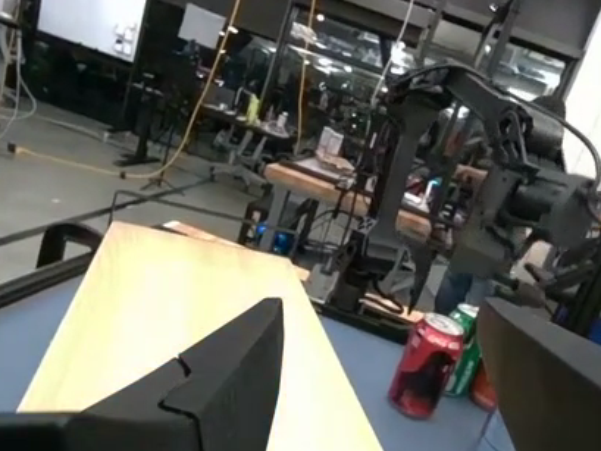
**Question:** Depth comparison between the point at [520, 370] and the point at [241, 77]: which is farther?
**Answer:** point at [241, 77]

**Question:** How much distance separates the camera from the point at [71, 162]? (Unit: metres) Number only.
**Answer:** 3.71

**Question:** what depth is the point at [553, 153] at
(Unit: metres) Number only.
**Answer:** 0.58

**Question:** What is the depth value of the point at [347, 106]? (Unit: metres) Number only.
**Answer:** 3.98

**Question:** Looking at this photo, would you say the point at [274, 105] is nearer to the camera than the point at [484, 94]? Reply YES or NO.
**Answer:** NO.

